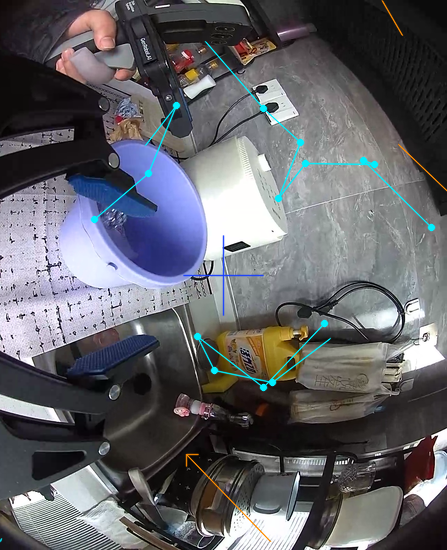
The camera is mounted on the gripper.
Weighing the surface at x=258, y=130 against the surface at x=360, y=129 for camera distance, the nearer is the surface at x=360, y=129.
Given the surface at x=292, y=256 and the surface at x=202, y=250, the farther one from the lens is the surface at x=292, y=256.
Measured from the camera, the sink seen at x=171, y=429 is 405 millimetres away.
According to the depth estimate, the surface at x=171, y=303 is 456 millimetres from the camera.
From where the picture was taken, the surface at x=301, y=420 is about 398 millimetres away.
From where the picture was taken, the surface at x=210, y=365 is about 496 millimetres away.
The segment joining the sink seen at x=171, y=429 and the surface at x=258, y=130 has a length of 821 millimetres.
